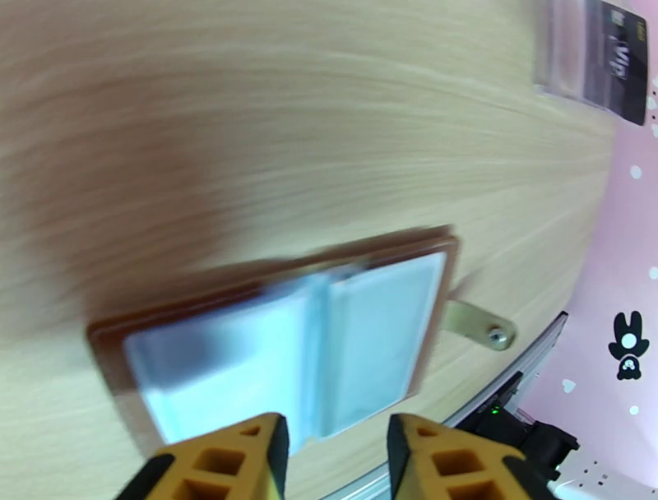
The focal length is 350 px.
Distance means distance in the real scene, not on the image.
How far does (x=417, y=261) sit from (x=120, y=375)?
119 mm

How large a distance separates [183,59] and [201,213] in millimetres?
42

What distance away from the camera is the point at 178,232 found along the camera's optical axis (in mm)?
87

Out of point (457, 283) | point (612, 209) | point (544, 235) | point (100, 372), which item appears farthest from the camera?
point (612, 209)

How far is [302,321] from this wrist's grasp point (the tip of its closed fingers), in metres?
0.038

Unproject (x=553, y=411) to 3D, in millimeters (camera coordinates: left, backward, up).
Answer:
(-513, -608, -358)

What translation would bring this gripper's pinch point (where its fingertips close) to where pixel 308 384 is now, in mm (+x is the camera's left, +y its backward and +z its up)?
(11, -39, -2)

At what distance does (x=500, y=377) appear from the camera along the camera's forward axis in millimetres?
385

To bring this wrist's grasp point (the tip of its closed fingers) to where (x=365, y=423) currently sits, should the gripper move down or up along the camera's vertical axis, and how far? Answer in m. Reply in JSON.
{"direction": "down", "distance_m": 0.057}

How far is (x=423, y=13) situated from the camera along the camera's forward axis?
0.321ft

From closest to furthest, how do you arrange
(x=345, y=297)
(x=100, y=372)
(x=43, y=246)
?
(x=43, y=246), (x=100, y=372), (x=345, y=297)

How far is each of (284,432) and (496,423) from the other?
398 mm

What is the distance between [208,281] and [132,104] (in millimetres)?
56

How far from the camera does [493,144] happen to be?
0.154 metres

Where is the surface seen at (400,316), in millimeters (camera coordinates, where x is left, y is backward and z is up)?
(-29, -144, -25)

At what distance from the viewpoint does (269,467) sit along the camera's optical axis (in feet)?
0.235

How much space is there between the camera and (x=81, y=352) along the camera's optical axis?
0.265 ft

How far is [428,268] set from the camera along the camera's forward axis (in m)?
0.144

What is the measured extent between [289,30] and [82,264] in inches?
3.31

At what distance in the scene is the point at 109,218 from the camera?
0.074 m

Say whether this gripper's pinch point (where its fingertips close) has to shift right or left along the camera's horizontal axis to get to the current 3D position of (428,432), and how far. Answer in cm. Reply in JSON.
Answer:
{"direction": "right", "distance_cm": 2.2}

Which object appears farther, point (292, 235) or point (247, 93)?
point (292, 235)

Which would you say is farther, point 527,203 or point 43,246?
point 527,203

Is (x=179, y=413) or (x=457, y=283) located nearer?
(x=179, y=413)

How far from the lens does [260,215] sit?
0.100 metres

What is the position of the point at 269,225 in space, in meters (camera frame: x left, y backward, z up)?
(0.019, -0.103, 0.009)

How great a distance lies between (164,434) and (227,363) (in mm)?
42
